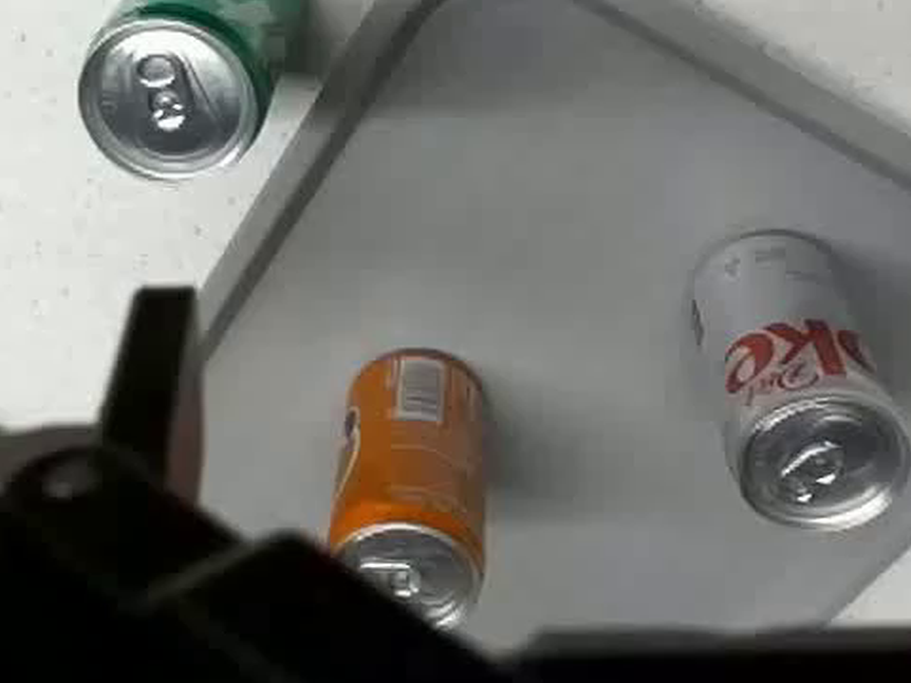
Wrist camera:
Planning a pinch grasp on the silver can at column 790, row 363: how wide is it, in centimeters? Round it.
about 5 centimeters
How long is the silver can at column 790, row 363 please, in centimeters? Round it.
about 11 centimeters
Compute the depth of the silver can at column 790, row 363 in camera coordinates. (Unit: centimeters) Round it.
about 46 centimeters
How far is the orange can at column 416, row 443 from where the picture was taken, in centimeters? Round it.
about 53 centimeters
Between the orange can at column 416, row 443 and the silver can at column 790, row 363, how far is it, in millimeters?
about 141 millimeters
